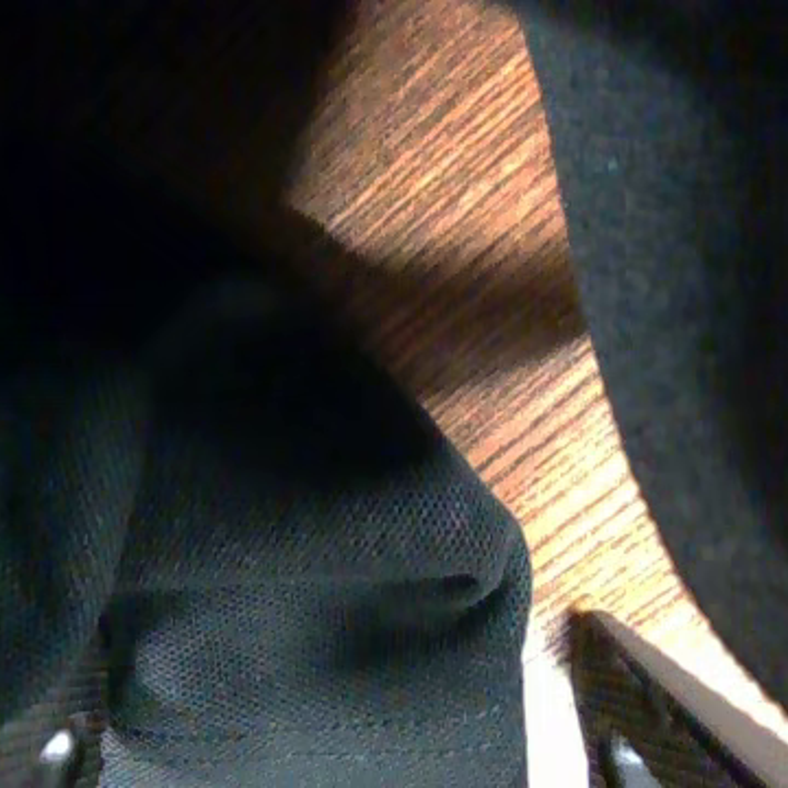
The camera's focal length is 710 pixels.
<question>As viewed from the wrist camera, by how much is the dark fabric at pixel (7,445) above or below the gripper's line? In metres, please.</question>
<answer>0.033 up</answer>
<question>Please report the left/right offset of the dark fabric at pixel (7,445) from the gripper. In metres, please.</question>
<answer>0.036 left</answer>
